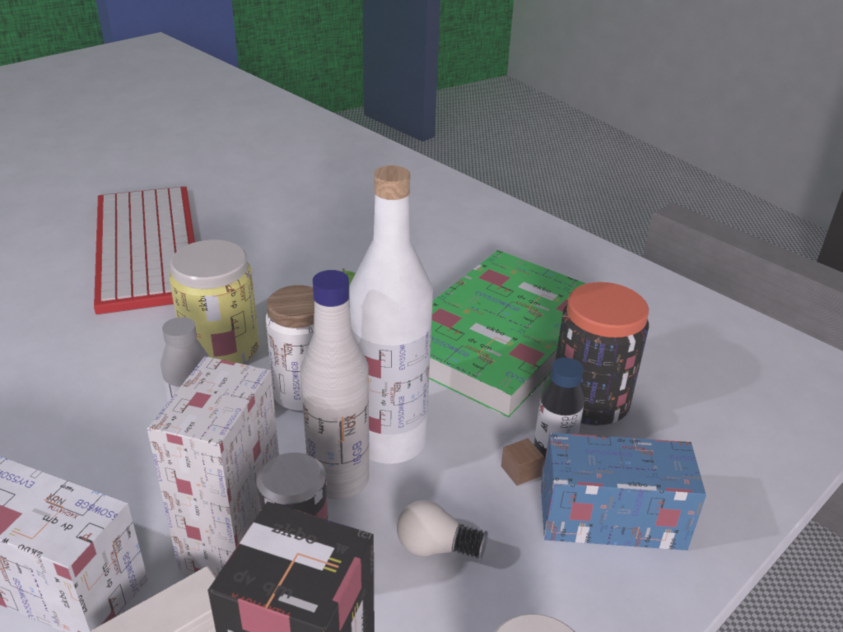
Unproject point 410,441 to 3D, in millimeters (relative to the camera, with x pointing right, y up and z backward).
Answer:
(-11, -125, -824)

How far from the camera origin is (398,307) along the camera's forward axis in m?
0.724

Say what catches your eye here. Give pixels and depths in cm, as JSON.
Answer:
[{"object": "box", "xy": [213, 458], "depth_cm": 61.9}, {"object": "jar", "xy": [605, 346], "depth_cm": 81.8}]

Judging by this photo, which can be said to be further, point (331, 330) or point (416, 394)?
point (416, 394)

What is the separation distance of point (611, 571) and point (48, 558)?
1.515 ft

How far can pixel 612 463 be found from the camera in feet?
2.420

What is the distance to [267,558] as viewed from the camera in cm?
49.7

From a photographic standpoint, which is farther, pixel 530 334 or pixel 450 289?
pixel 450 289

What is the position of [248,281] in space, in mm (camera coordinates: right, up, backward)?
(-189, 37, -905)

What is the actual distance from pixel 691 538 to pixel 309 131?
101.8 centimetres

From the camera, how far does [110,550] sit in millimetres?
649

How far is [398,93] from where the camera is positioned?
3697mm

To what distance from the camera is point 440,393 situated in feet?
3.022

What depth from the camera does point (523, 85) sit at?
4314mm

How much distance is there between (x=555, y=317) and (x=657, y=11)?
293.8 centimetres

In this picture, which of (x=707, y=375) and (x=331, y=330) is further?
(x=707, y=375)

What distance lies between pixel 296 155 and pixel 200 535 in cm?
85.6

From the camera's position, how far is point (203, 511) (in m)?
0.660
